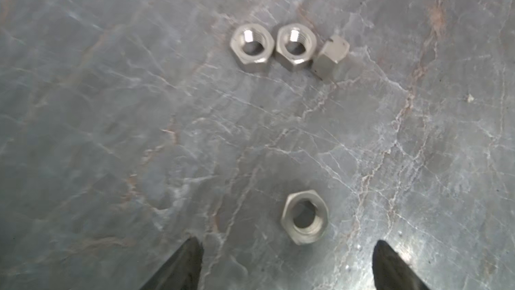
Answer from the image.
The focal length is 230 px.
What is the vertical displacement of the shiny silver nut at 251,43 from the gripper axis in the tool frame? 6.2 cm up
